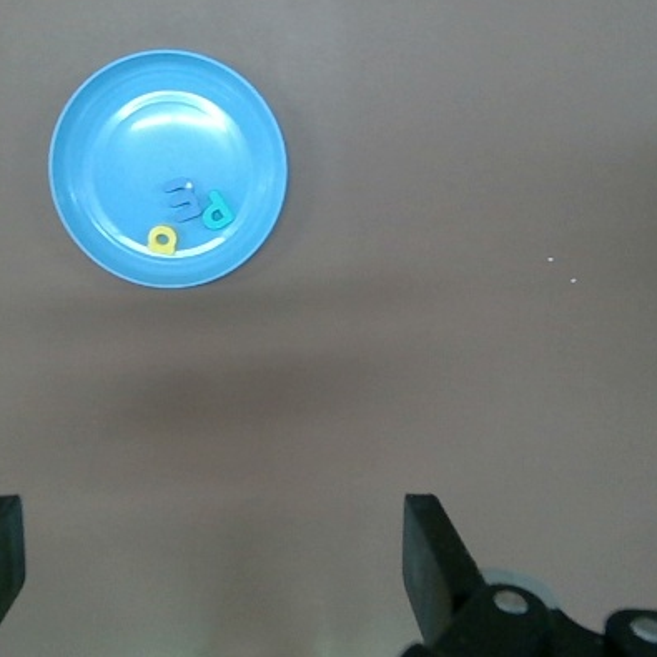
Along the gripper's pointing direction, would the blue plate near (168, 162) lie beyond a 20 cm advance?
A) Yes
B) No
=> A
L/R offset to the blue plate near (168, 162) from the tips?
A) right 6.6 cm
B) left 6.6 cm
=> B
